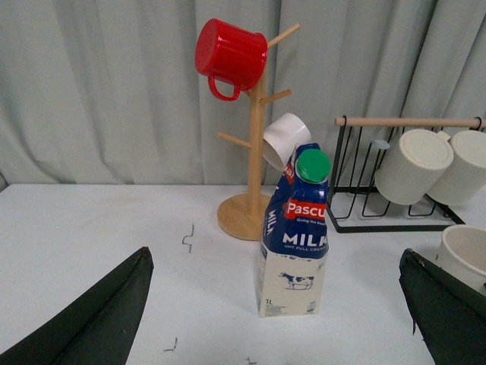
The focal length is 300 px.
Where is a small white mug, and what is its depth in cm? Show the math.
Location: (414, 163)
Edge pixels: (385, 197), (441, 132)
Span in the image = sqrt((441 - 385)^2 + (197 - 132)^2) = 86 px
True span ≈ 12.6 cm
Depth = focal length * true span / span in the image = 300 * 12.6 / 86 = 44.0 cm
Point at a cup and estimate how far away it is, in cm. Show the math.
Location: (230, 56)
Edge pixels: (195, 51), (262, 73)
Span in the image = sqrt((262 - 195)^2 + (73 - 51)^2) = 71 px
True span ≈ 9.0 cm
Depth = focal length * true span / span in the image = 300 * 9.0 / 71 = 38.0 cm
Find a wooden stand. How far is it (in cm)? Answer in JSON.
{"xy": [240, 213], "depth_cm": 53.1}
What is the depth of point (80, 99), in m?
0.506
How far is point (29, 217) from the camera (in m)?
0.534
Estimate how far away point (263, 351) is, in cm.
33.4
